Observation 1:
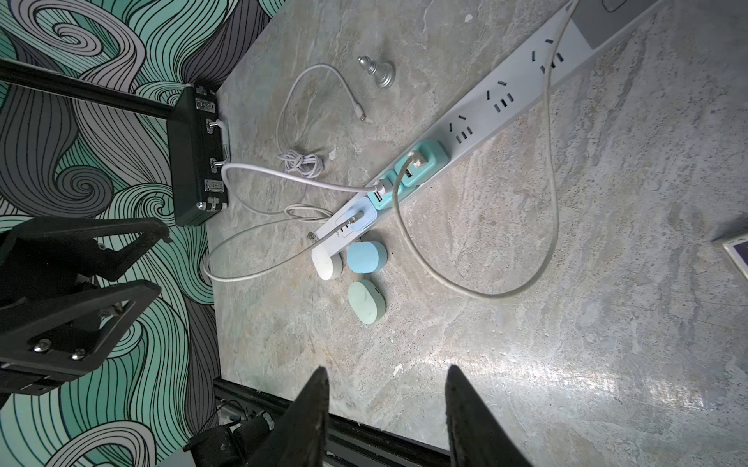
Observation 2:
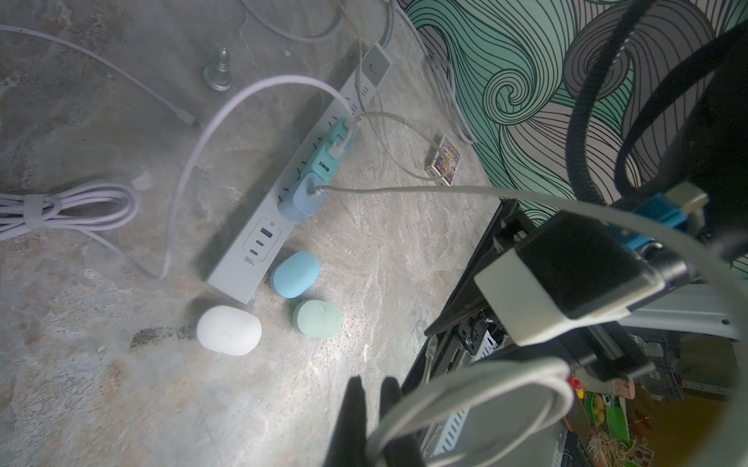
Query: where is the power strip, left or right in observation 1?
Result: right
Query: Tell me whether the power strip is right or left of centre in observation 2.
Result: left
